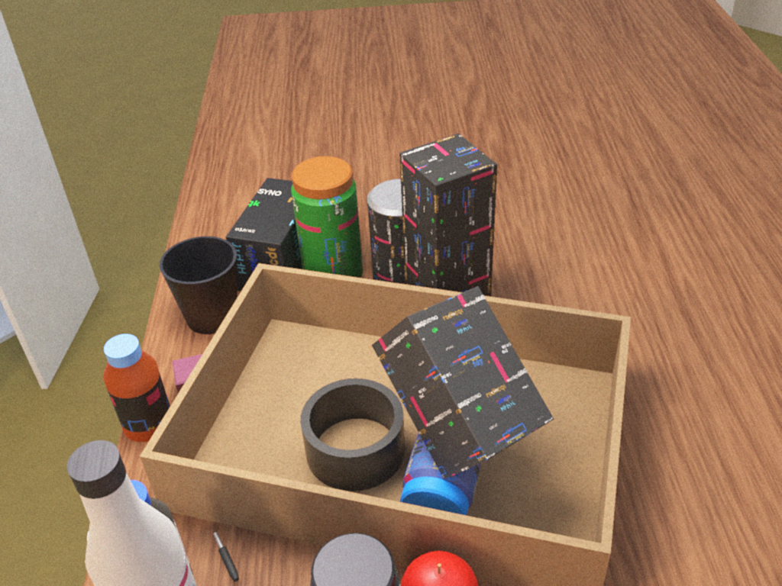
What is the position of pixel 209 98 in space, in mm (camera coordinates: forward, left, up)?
(1326, 287, 309)

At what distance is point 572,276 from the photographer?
957 mm

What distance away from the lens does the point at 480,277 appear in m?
0.87

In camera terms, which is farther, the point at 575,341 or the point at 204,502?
the point at 575,341

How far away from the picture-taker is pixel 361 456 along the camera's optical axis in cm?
71.2

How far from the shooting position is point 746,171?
1.10m

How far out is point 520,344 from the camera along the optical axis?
2.770 feet

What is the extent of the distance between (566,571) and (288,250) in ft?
1.50

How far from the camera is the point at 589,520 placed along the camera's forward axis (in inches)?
27.93

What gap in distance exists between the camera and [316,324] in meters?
0.91

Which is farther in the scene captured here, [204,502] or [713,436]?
[713,436]

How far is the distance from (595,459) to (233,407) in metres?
0.35

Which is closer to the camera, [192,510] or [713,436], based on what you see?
[192,510]

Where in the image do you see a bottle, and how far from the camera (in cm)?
(134, 387), 75.2 cm

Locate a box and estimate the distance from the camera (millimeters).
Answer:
(461, 381), 644 millimeters

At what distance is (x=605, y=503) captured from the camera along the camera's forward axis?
0.64 metres

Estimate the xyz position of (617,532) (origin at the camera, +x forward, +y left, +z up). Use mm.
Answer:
(703, -190, -201)

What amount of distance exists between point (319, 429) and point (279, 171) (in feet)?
1.58

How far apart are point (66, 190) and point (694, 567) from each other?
2.32m
